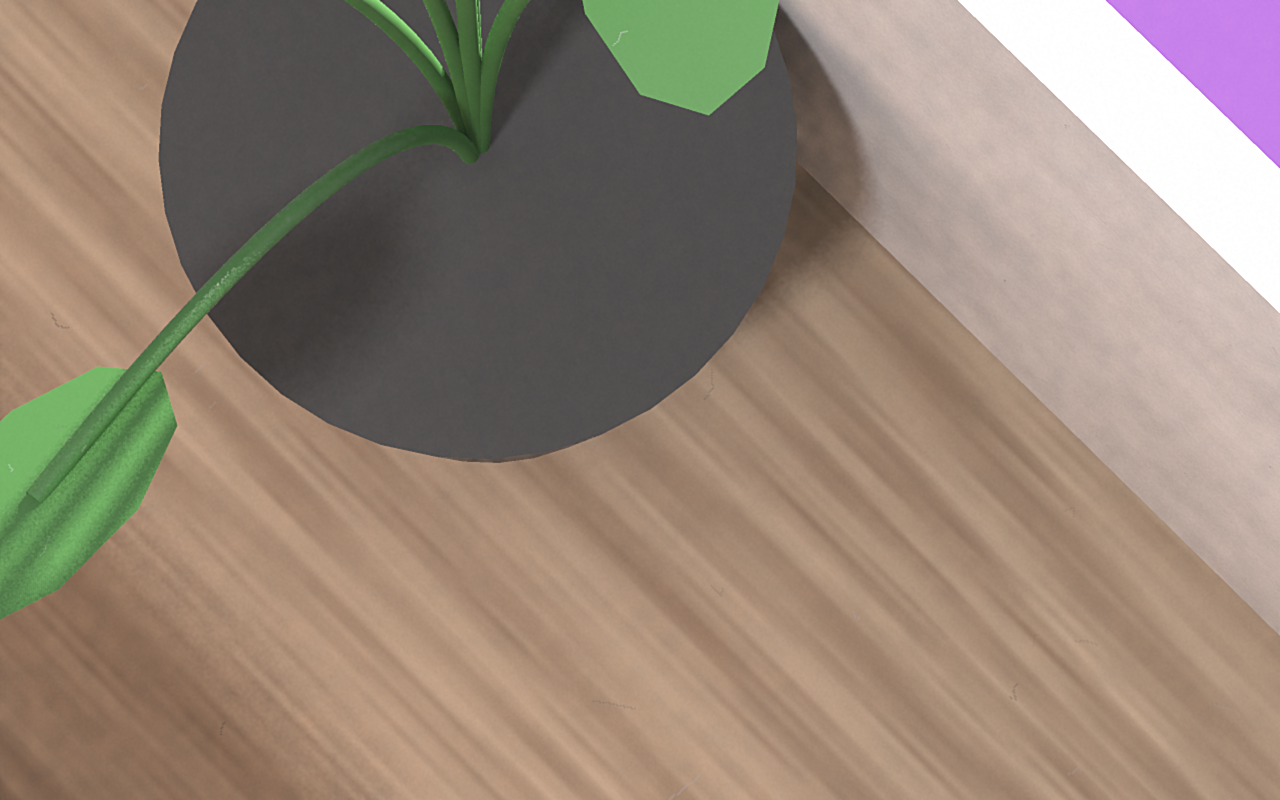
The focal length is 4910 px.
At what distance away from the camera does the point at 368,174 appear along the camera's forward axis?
1.039 m

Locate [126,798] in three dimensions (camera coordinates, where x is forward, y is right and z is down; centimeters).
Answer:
(113.6, -11.9, 9.2)

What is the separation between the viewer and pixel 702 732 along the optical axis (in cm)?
114.0

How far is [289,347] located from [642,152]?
0.280ft

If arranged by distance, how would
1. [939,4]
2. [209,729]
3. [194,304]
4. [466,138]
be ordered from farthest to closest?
[209,729] > [466,138] > [939,4] > [194,304]

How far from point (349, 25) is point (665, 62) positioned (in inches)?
7.56

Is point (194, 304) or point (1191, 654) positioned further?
point (1191, 654)

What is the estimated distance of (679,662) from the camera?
1.143m

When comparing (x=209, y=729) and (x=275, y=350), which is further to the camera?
(x=209, y=729)

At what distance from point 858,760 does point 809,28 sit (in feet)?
0.609

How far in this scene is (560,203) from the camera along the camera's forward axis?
3.406ft

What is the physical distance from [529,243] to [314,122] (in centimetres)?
5.3

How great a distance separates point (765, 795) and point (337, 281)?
18.1cm

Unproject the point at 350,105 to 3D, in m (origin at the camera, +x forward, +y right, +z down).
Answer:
(1.042, -0.061, -0.063)

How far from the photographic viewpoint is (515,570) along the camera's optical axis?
45.16 inches

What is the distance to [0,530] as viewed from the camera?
88.0cm

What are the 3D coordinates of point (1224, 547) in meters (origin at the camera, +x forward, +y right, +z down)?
(1.121, 0.133, 0.034)

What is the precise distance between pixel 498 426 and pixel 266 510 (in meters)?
0.134

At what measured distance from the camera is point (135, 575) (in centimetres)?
114.6

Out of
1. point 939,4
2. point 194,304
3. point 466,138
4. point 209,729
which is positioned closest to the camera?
point 194,304

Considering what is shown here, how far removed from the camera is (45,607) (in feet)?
3.754

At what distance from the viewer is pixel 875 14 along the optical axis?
3.276ft
